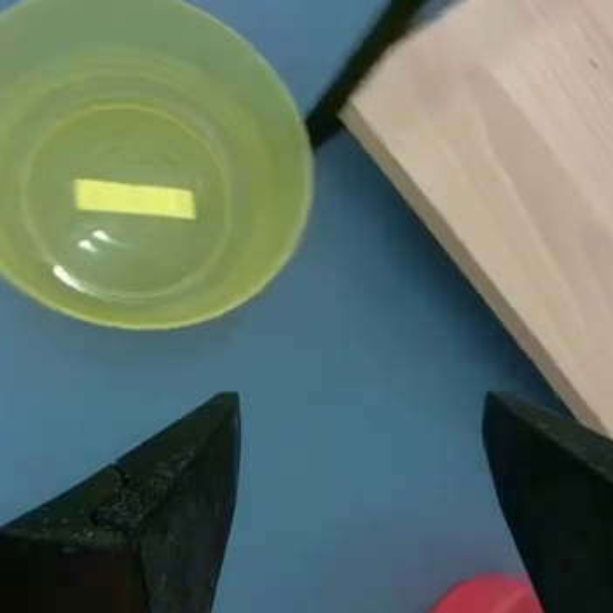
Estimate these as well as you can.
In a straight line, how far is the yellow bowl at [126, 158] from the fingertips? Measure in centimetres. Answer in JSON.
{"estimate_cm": 17.3}
